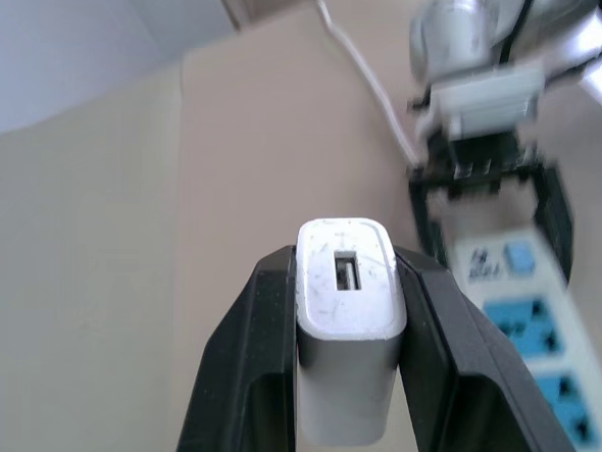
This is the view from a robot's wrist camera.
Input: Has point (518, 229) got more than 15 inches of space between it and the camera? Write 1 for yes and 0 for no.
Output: 0
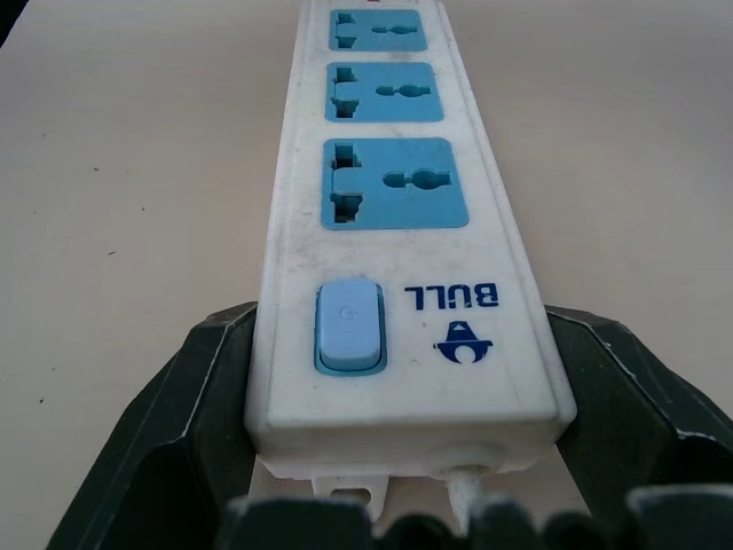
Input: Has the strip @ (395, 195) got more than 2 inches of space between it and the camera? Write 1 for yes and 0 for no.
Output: 1
